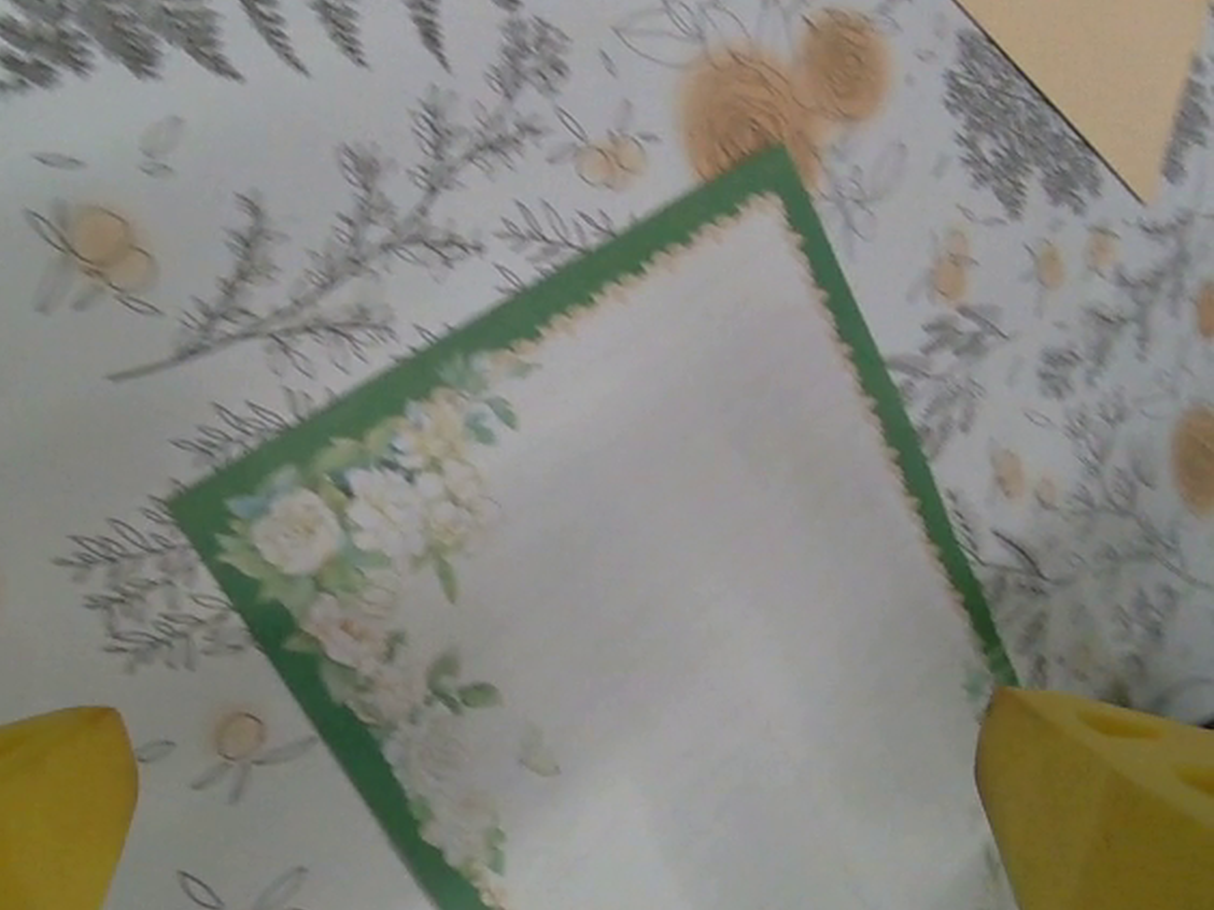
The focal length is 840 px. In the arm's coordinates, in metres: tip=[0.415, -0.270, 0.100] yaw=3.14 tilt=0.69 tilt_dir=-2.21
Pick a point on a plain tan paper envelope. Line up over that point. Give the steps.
Plain tan paper envelope: pixel (1092, 1)
Where the gripper would land: (367, 640)
Error right in the image ≈ 0.245 m
Error up in the image ≈ 0.192 m
Image right, in the arm's axes = (cos(yaw), sin(yaw)) = (cos(3.14), sin(3.14)) = (-1.000, 0.002)
Image up, in the arm's axes = (-sin(yaw), cos(yaw)) = (-0.002, -1.000)
Move = error right · image right + error up · image up = 0.245 · (-1.000, 0.002) + 0.192 · (-0.002, -1.000) = (-0.245, -0.192) m
New position = tip + move = (0.415, -0.270) + (-0.245, -0.192) = (0.170, -0.462) m
Length of the move = √((-0.245)² + (-0.192)²) = 0.311 m
Lined up before the move (within 0.02 m)? 0.311 ≥ 0.02, so no
